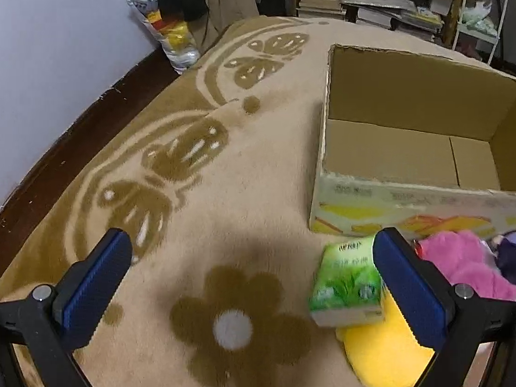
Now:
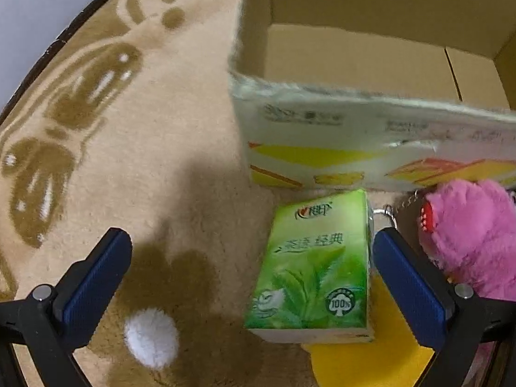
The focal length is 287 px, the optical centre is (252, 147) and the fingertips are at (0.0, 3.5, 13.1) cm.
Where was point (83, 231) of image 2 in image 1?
[181, 256]
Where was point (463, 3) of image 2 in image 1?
[464, 104]
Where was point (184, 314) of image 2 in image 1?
[258, 314]
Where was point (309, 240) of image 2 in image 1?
[348, 261]
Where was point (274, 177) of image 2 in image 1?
[327, 226]
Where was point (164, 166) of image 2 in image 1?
[249, 214]
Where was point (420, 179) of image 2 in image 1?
[418, 230]
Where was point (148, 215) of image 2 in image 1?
[235, 247]
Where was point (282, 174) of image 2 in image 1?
[333, 224]
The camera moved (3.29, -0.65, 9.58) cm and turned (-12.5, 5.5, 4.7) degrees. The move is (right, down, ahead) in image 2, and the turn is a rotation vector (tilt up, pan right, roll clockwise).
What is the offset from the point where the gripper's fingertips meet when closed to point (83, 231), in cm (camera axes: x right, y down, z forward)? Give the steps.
In image 1: (181, 256)
Lens distortion: too large to triangulate
Estimated depth ≈ 17.1 cm
Right of the camera ≈ -12.0 cm
Down from the camera ≈ 5.9 cm
From the fingertips = (right, down, depth) - fingertips = (-12.0, 5.9, 17.1) - (0.0, 3.5, 13.1) = (-12.0, 2.4, 4.0) cm
Between the fingers? no
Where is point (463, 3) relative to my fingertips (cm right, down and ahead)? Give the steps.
In image 1: (464, 104)
Lens distortion: too large to triangulate
Estimated depth ≈ 16.5 cm
Right of the camera ≈ 17.4 cm
Down from the camera ≈ -11.9 cm
From the fingertips = (right, down, depth) - fingertips = (17.4, -11.9, 16.5) - (0.0, 3.5, 13.1) = (17.4, -15.4, 3.4) cm
Between the fingers? no
